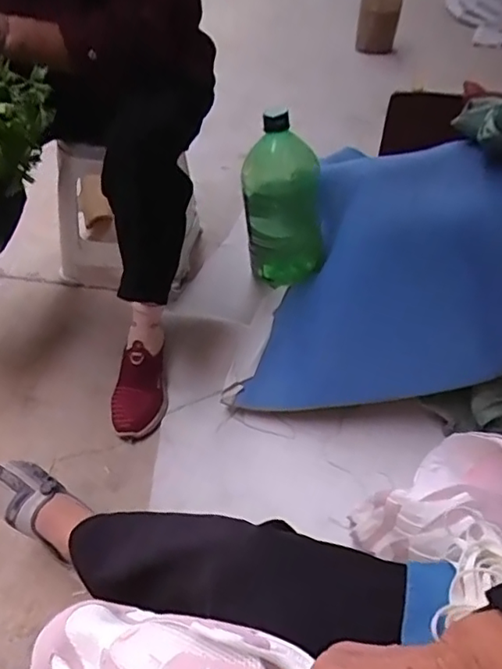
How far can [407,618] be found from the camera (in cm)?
38.5

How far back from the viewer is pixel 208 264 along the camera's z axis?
145.8 centimetres

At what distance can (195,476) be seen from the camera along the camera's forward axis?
90.6 centimetres

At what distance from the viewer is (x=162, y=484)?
0.892 meters

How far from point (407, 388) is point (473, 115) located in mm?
641

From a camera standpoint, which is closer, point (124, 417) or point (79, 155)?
point (124, 417)

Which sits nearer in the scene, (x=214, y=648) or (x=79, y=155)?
(x=214, y=648)

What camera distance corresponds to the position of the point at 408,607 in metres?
0.394

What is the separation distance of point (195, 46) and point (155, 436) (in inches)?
27.84

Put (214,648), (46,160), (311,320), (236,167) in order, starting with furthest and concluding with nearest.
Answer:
(236,167)
(311,320)
(46,160)
(214,648)

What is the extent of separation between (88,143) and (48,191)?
7.38 inches

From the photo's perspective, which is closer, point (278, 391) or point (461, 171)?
point (461, 171)

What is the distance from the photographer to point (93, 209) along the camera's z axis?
1475 millimetres

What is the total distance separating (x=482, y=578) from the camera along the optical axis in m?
0.400

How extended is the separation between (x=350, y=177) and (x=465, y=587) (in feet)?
3.227

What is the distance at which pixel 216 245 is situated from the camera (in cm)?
150.0

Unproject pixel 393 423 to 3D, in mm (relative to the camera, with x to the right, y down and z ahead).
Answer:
(235, 150, 985)

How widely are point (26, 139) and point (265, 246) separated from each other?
617 mm

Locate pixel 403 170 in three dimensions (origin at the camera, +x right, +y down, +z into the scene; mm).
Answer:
(305, -330, 1238)

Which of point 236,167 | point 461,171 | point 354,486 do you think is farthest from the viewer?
point 236,167

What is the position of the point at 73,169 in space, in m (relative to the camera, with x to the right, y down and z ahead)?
(-0.366, -0.338, 1.197)

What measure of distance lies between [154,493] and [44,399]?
30.0 cm

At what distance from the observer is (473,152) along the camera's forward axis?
1212 mm
